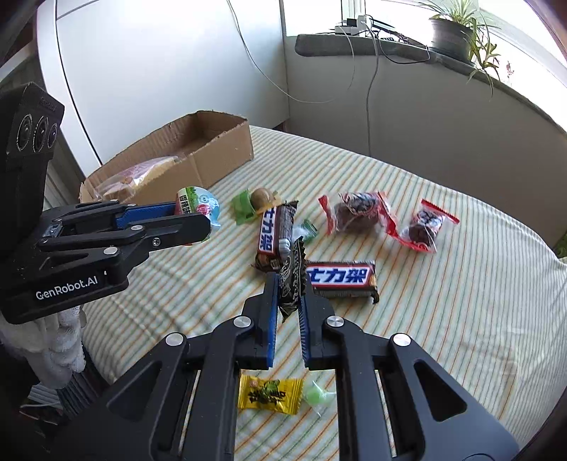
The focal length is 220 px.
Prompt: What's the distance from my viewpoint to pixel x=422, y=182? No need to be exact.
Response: 10 inches

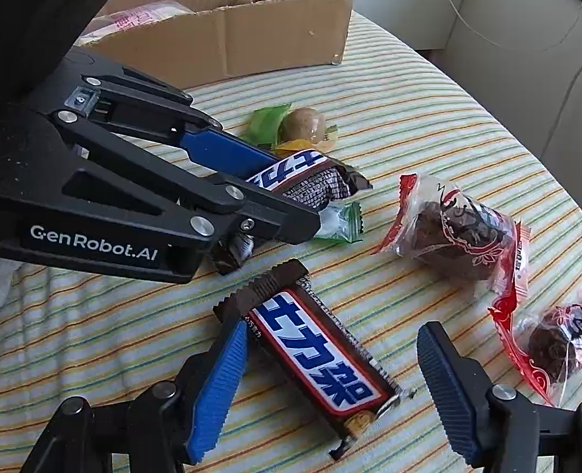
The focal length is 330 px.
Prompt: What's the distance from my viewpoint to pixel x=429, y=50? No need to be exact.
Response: 23 inches

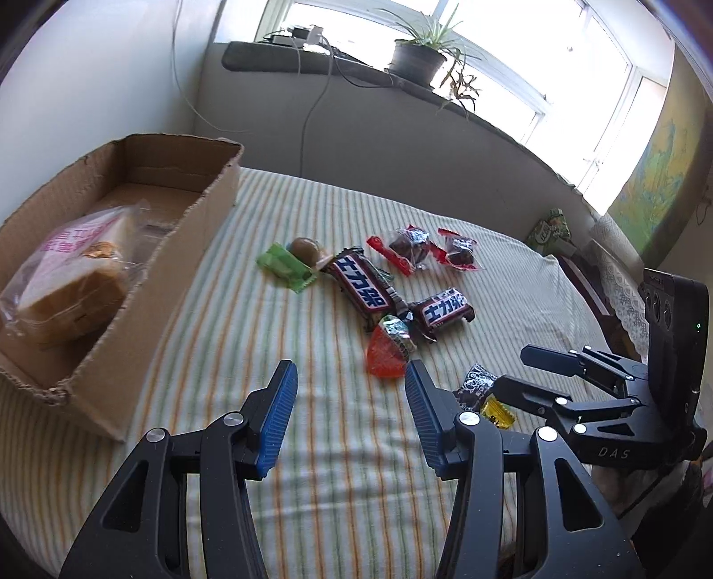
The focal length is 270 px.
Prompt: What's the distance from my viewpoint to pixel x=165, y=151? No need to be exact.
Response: 8 inches

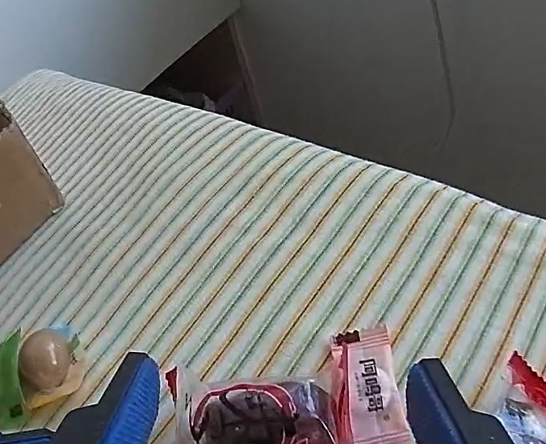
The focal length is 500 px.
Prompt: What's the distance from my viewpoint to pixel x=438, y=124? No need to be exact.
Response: 23 inches

